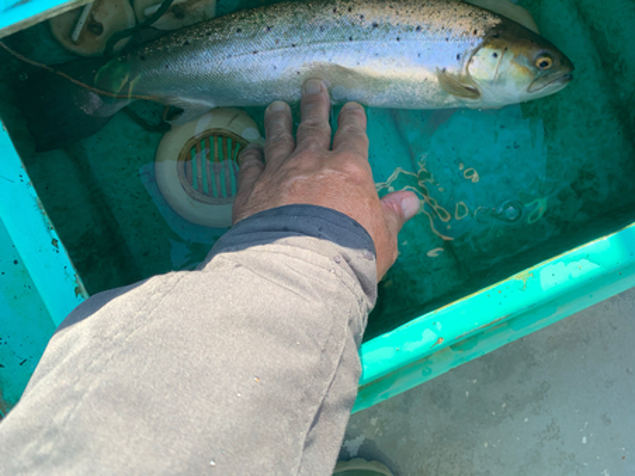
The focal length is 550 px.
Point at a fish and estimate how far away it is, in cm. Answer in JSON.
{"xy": [304, 51], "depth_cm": 41.7}
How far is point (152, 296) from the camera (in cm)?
24.0
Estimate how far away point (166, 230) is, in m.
0.462
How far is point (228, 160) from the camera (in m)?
0.457
